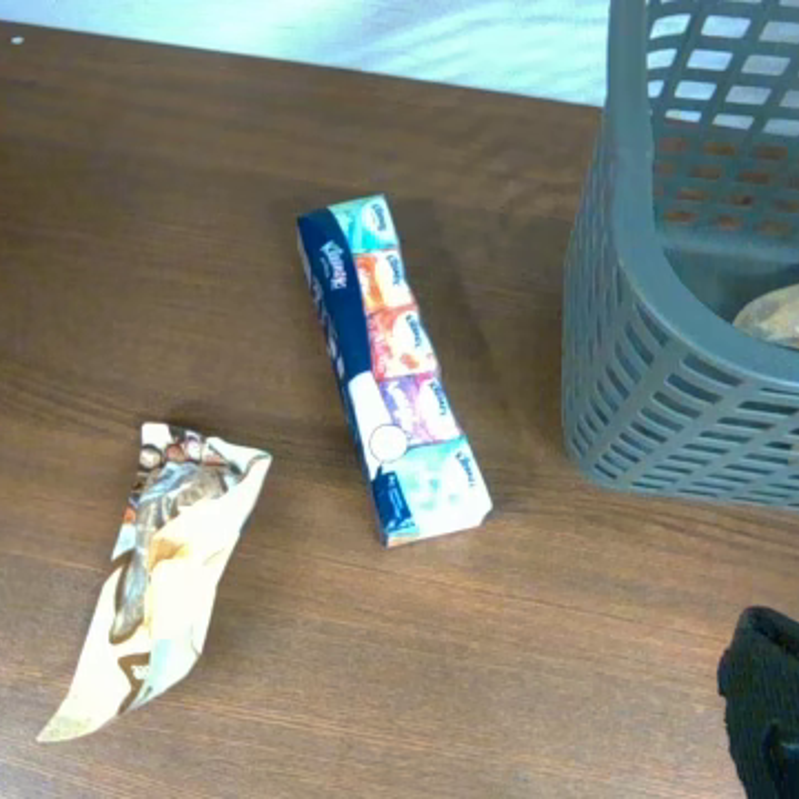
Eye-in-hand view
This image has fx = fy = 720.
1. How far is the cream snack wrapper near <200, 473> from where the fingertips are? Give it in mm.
Roughly 399mm.
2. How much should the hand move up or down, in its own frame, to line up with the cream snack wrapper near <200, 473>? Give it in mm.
Down: 182mm.
